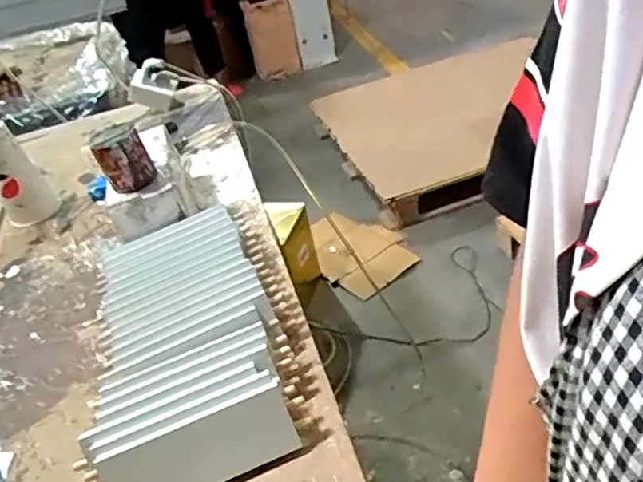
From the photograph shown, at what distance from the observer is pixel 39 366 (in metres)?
0.82

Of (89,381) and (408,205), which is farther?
(408,205)

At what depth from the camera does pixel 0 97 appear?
219.2 centimetres

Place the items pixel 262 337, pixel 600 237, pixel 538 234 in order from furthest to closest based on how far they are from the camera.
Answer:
pixel 262 337
pixel 538 234
pixel 600 237

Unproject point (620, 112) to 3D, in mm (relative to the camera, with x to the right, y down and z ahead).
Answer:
(107, -46, 224)

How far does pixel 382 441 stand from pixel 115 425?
105.0 cm

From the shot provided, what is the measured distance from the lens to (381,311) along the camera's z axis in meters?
1.98

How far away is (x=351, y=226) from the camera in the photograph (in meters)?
2.38

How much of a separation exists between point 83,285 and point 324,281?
1261 mm

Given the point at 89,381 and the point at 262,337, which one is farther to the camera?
the point at 89,381

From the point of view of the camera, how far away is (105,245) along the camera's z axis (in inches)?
40.52

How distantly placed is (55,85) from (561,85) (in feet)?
7.68

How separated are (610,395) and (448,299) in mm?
1798

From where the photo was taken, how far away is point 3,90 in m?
2.21

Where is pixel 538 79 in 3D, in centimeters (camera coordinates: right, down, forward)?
(11.9, -8.9, 34.4)

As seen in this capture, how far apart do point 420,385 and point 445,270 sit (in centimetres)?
53.2

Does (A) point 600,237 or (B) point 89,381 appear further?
(B) point 89,381

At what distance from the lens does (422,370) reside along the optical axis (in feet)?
5.68

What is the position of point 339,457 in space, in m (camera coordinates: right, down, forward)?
(0.016, 0.201, 0.587)

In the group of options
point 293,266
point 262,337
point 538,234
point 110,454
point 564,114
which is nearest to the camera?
point 564,114

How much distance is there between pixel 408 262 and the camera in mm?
2157

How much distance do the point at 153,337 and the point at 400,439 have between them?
3.320 feet

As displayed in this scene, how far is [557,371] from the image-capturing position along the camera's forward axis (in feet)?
0.90
